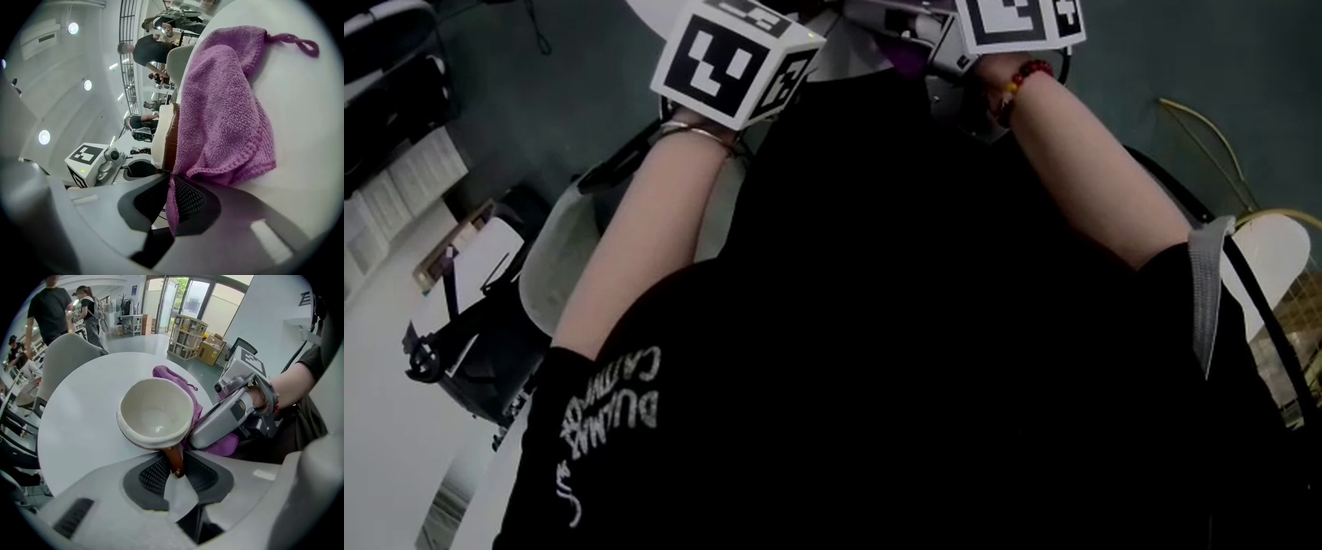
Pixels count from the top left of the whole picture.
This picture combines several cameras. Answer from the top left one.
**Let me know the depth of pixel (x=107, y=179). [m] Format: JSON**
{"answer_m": 0.111}

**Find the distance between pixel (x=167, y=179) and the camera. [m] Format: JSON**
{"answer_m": 0.102}

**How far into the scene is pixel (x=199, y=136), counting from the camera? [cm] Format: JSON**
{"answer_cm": 9.3}

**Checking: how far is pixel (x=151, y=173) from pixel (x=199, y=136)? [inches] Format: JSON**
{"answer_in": 4.7}

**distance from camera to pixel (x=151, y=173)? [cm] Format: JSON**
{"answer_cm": 15.6}

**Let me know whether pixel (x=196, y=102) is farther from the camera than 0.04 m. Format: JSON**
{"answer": true}

